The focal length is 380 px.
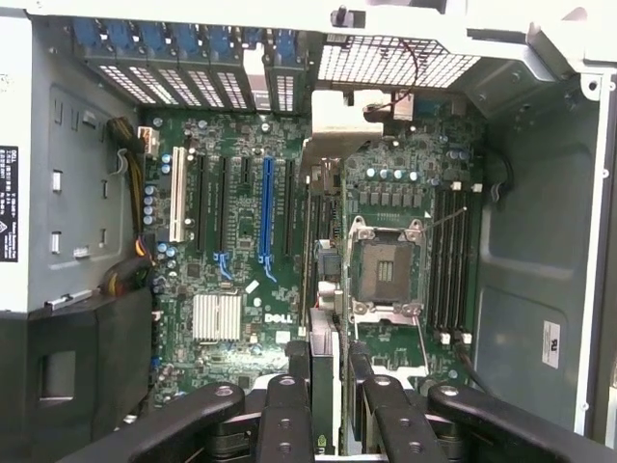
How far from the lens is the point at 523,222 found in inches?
11.95

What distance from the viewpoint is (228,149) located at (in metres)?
0.355

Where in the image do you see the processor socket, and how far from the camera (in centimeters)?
(386, 266), 36.3 centimeters

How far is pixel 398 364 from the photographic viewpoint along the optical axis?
14.45 inches

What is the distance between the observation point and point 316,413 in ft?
0.410

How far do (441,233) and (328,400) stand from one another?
27.3cm

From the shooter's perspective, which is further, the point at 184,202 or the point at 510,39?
the point at 184,202

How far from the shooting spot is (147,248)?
321mm

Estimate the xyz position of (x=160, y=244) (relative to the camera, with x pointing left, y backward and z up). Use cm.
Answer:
(13.5, -34.9, -0.8)

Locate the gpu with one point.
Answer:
(324,280)

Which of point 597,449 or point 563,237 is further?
point 563,237

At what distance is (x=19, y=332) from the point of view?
0.209 meters

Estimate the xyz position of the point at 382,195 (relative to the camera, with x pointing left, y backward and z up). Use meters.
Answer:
(-0.070, -0.357, 0.038)

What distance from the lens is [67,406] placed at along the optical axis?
0.231 metres

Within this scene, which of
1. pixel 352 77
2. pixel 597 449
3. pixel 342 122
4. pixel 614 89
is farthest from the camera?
pixel 352 77

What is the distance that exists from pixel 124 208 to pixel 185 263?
72mm

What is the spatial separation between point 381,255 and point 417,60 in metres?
0.171

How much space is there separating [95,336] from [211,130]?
0.203 m

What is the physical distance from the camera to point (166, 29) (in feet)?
0.777
